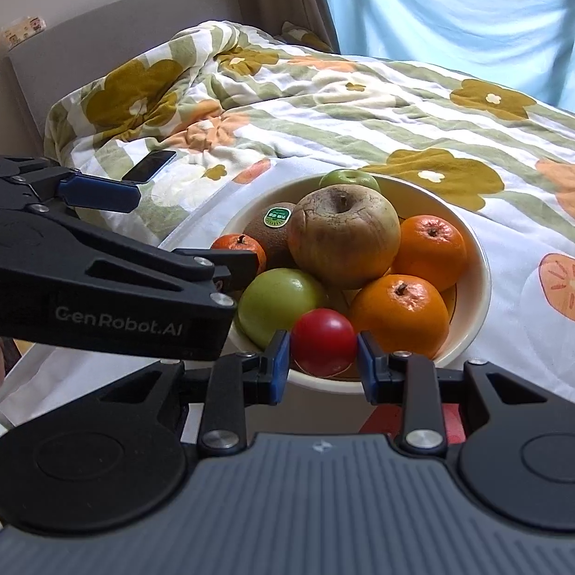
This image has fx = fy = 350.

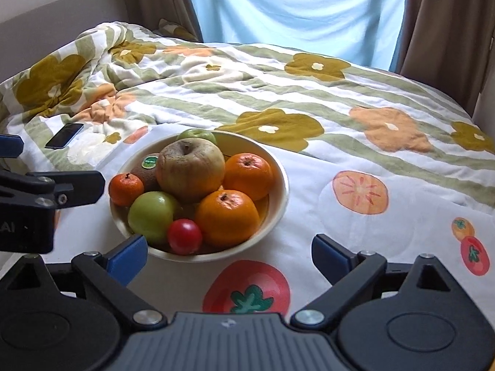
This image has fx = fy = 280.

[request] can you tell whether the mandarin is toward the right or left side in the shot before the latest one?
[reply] right
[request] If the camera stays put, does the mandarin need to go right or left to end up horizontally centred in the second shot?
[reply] right
